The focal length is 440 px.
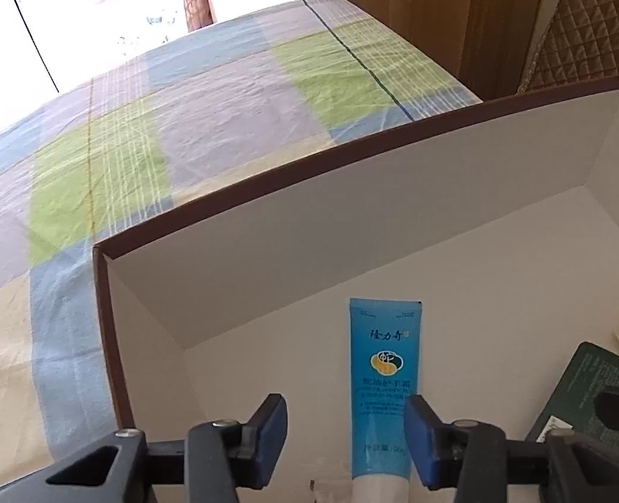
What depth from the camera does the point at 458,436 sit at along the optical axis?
0.098 metres

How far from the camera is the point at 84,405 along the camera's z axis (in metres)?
0.265

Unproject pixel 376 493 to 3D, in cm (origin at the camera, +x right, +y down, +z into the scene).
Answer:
(3.0, 11.4, 18.5)

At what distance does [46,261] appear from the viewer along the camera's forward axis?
1.116 feet

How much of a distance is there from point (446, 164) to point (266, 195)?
0.335ft

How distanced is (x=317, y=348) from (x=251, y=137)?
0.692ft

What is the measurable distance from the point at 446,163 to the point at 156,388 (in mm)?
189

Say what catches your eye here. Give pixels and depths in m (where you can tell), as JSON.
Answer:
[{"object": "box", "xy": [415, 196], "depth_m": 0.249}, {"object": "blue tube", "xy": [386, 386], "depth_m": 0.231}, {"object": "dark green packet", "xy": [587, 393]}, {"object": "checked tablecloth", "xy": [77, 196], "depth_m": 0.379}]

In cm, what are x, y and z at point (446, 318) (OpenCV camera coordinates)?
(8.7, 4.2, 27.1)

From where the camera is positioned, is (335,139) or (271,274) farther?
(335,139)

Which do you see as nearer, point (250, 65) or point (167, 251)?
point (167, 251)

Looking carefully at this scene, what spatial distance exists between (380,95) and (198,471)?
393 millimetres

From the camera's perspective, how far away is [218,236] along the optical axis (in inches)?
8.29

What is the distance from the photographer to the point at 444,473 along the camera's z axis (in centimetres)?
9.4

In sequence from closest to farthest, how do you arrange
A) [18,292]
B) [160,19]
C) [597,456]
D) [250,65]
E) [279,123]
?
1. [597,456]
2. [18,292]
3. [279,123]
4. [250,65]
5. [160,19]

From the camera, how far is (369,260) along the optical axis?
0.932ft

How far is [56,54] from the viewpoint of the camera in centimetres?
141.8

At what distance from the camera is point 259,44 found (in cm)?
49.0
